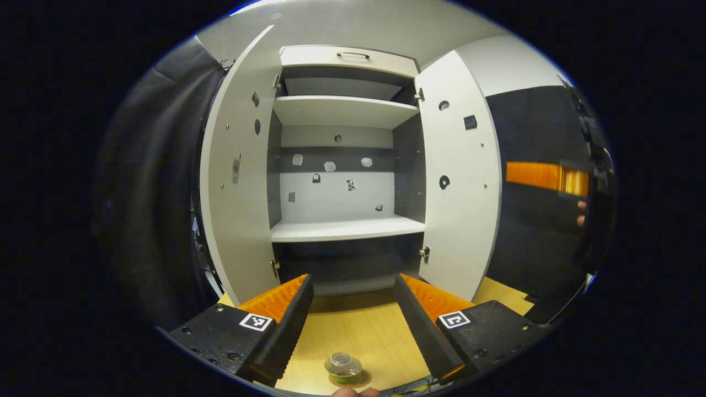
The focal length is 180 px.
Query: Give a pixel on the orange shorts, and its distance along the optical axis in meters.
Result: Not in the image
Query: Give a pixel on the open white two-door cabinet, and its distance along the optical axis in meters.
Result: <346, 165>, 0.691 meters
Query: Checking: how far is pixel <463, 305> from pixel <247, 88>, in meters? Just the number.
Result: 0.412
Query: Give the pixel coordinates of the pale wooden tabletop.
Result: <364, 331>
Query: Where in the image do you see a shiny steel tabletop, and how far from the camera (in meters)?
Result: Shiny steel tabletop not found
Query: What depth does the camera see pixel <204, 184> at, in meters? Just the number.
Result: 0.153
